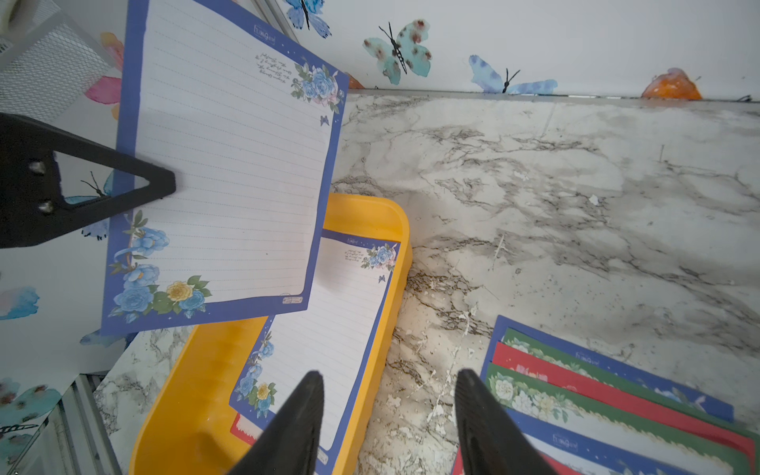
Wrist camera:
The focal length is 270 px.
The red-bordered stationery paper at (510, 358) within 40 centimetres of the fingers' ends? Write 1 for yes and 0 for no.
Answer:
1
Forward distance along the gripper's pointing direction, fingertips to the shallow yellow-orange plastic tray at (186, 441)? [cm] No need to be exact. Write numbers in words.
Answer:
twelve centimetres
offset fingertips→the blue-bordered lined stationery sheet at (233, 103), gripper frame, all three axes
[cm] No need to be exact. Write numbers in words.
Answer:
ten centimetres to the left, then eight centimetres up, then fourteen centimetres forward
